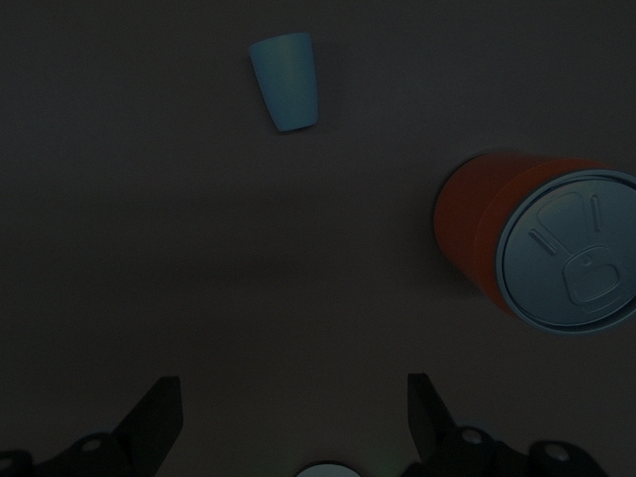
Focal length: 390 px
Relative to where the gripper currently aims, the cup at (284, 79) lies 2.9 centimeters left and 21.7 centimeters up.
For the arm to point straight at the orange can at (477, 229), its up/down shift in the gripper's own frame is 4.4 centimeters up.
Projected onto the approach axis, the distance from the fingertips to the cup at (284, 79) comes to 32.6 centimeters.
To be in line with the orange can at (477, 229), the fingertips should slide 17.6 centimeters right.
